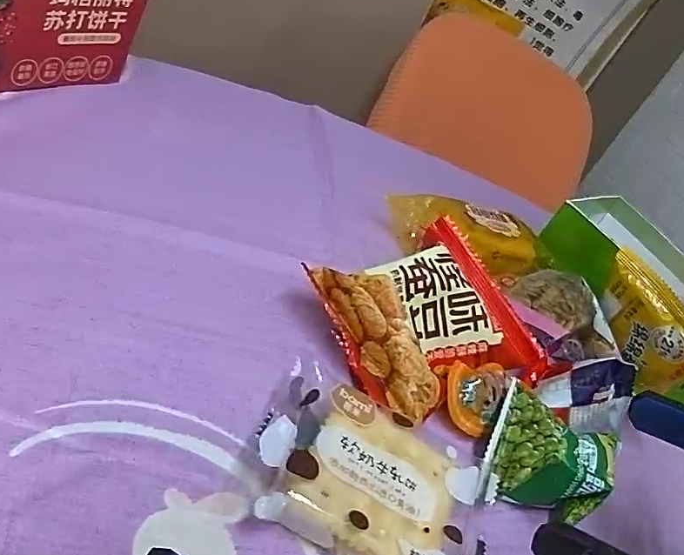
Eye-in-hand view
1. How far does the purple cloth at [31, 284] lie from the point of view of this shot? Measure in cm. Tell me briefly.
About 18.5 cm.
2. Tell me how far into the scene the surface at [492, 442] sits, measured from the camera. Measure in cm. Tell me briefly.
20.4 cm, roughly.
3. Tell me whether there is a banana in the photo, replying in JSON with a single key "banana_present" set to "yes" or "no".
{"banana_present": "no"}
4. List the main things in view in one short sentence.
Several packaged snacks, a green box and a red box are on a table with a purple cover, with an orange chair behind it.
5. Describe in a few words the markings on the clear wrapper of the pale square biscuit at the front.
Brown and white cow-like spots
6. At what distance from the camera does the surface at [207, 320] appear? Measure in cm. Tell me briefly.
Close to 21.0 cm.
